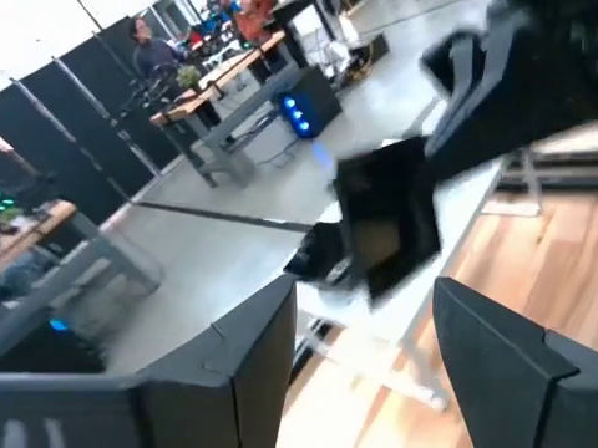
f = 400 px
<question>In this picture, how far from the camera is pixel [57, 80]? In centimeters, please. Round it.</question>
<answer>439</answer>
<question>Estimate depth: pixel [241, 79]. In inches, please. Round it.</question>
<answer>144</answer>
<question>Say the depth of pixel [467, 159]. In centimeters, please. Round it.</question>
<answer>18</answer>
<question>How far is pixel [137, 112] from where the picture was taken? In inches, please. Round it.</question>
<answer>192</answer>
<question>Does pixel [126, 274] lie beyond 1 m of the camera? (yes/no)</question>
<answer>yes</answer>
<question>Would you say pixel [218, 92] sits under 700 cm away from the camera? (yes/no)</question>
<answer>yes</answer>
